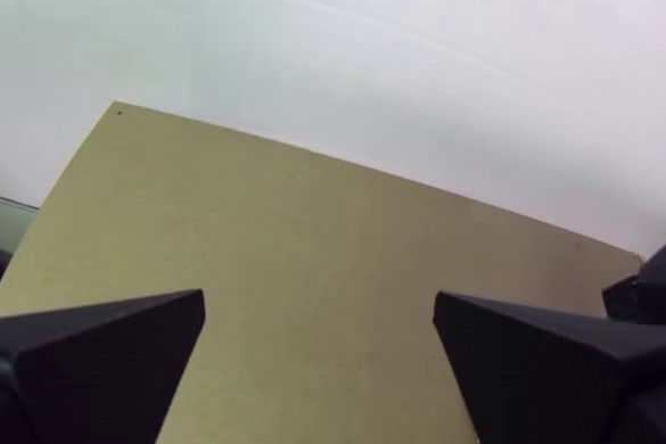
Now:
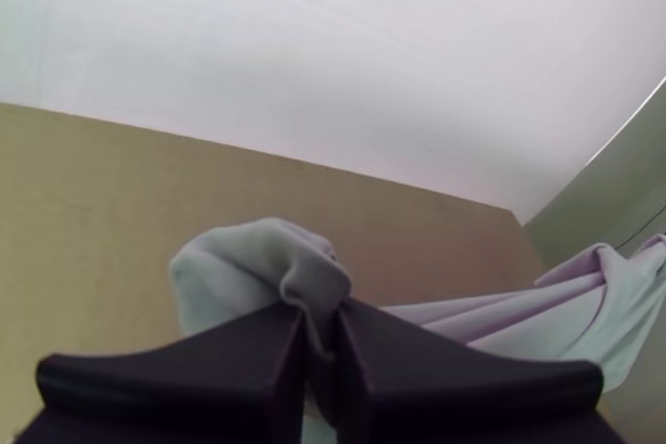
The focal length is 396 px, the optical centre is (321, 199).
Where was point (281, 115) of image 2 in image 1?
[455, 157]
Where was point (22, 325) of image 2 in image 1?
[236, 303]
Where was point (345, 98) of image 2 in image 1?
[508, 146]
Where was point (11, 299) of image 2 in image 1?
[229, 284]
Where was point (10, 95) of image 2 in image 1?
[221, 120]
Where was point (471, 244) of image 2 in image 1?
[603, 283]
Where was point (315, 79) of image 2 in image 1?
[484, 129]
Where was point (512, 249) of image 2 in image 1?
hidden
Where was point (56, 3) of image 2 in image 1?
[269, 51]
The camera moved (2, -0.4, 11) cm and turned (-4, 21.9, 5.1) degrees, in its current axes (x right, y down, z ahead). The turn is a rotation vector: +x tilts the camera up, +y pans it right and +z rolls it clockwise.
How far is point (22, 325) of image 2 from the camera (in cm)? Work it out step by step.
In image 1: (236, 303)
Lens distortion: too large to triangulate
Depth ≈ 24.8 cm
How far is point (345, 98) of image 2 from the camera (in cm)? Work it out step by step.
In image 1: (508, 146)
Lens distortion: too large to triangulate
Depth ≈ 54.5 cm
